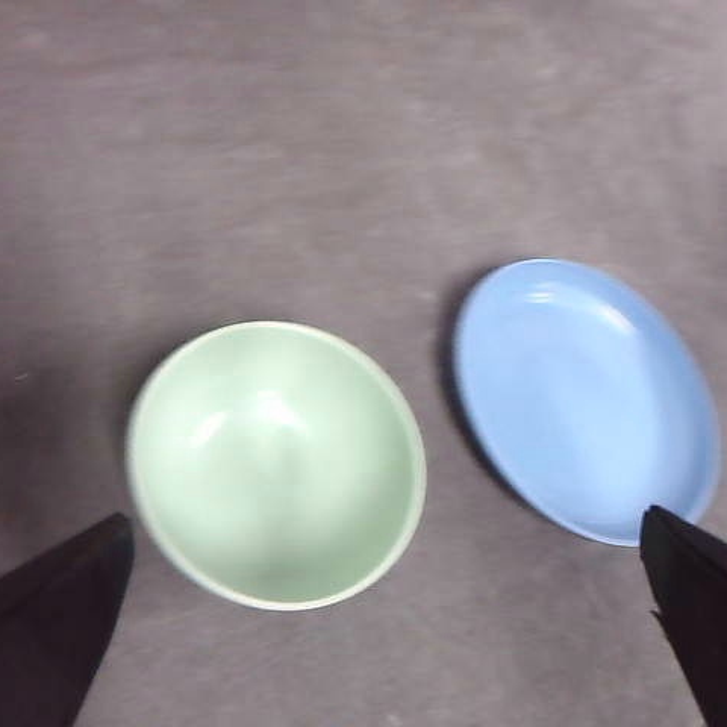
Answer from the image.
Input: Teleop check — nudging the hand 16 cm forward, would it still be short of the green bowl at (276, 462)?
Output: yes
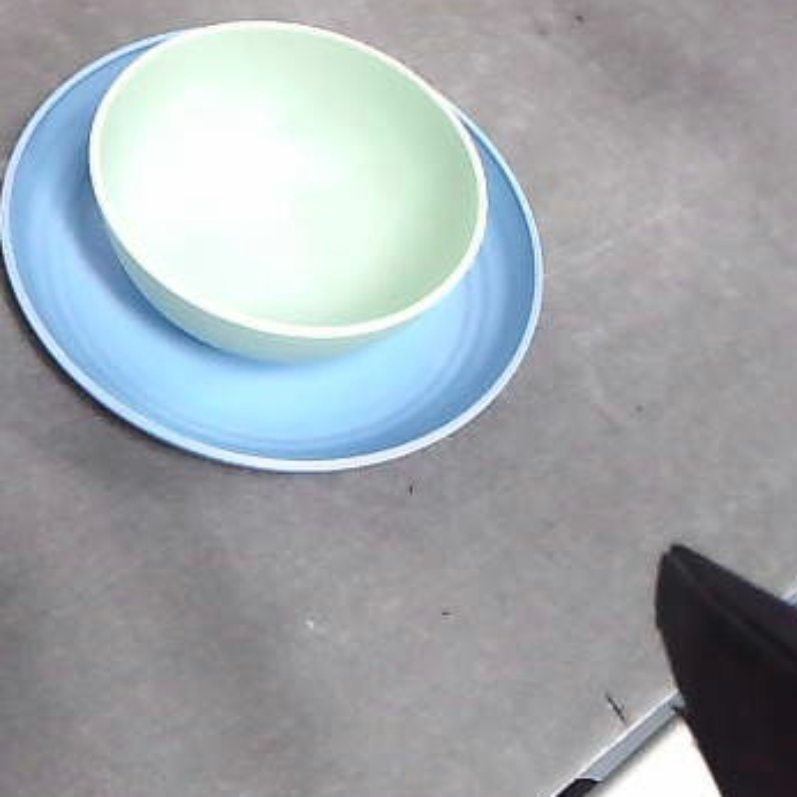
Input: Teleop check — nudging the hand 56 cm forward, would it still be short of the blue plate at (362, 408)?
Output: no
